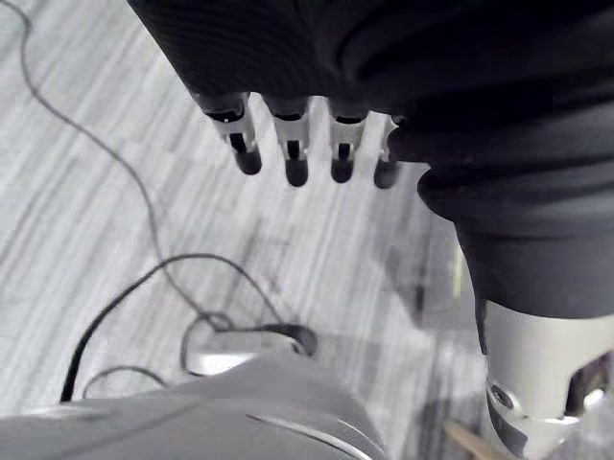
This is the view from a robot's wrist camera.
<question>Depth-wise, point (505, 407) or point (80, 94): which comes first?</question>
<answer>Point (505, 407) is closest.</answer>
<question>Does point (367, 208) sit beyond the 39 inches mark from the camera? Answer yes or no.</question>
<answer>no</answer>
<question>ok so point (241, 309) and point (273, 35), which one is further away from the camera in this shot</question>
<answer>It would be point (241, 309).</answer>
